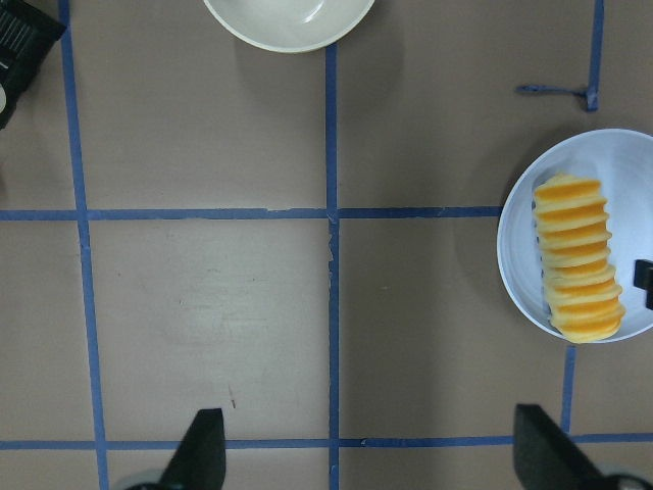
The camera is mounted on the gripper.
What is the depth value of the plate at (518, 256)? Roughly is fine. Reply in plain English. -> About 18 inches.
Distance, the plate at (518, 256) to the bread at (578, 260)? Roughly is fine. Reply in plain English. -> That's roughly 2 inches.
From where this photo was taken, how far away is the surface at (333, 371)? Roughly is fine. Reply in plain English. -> Estimated at 19 inches.
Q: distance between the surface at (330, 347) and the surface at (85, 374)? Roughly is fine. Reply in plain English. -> About 10 inches apart.
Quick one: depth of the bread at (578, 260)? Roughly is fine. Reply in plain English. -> It's 17 inches away.
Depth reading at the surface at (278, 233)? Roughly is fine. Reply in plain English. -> It's about 18 inches away.
